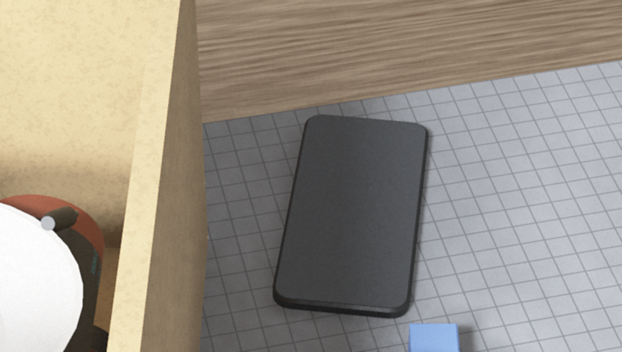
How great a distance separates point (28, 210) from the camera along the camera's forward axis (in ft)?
2.501

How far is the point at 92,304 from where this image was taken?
0.756 meters

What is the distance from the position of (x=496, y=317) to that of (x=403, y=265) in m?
0.058

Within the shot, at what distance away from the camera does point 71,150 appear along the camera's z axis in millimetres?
860

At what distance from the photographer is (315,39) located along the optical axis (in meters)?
2.108

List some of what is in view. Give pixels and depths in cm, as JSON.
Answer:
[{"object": "plug", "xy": [59, 218], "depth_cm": 72.6}]

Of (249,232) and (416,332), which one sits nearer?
(416,332)

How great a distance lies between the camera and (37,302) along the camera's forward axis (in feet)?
2.306

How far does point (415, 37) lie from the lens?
2.111 m

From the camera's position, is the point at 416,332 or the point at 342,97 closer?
the point at 416,332

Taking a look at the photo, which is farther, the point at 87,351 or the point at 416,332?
the point at 416,332

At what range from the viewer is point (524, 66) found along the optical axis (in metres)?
2.070

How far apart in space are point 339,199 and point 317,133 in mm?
58

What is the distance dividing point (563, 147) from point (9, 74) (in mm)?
341

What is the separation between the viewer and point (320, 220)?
3.015ft

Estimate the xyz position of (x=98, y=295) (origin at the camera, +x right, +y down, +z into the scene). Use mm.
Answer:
(-115, 65, 883)

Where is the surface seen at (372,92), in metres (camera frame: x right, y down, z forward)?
(0.077, -0.104, 2.032)

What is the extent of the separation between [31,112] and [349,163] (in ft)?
0.662
